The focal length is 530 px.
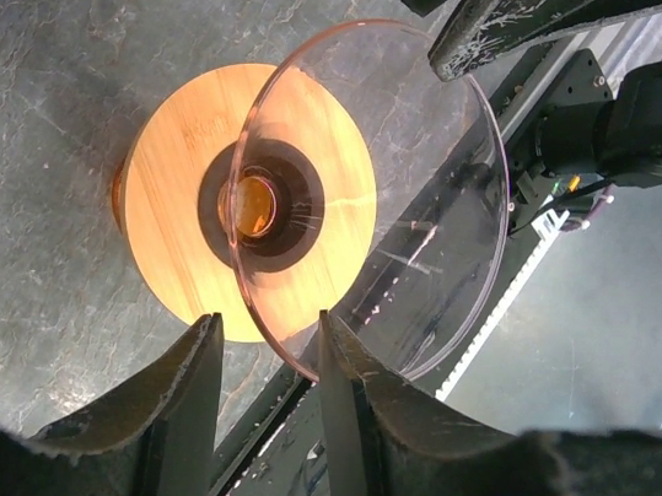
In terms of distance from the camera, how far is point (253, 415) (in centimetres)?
39.9

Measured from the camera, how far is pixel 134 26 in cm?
32.3

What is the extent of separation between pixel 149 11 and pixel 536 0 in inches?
10.23

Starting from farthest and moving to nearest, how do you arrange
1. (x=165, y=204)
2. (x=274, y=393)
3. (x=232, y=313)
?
1. (x=274, y=393)
2. (x=232, y=313)
3. (x=165, y=204)

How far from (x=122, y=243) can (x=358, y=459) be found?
0.952 feet

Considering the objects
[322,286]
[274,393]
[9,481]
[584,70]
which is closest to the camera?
[9,481]

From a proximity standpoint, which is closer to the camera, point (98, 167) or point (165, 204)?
point (165, 204)

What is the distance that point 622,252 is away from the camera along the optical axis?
628 millimetres

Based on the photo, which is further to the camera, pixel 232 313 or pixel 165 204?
pixel 232 313

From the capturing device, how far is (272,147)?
22.8cm

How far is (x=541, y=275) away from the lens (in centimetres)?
55.6

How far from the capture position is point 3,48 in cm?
28.5

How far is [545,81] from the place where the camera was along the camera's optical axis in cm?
53.3

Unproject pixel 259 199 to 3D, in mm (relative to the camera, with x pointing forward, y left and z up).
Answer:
(242, 33, 22)

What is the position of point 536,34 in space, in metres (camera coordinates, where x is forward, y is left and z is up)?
(0.161, -0.059, 0.062)

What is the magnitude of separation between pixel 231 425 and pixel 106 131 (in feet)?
0.742

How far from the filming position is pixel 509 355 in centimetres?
54.1

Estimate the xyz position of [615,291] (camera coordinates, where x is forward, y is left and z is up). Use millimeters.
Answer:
(629, -317, -49)

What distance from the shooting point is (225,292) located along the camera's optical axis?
0.730 ft

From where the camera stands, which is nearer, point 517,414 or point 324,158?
point 324,158

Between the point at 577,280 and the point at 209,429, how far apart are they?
0.557 m

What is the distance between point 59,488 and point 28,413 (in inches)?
12.88
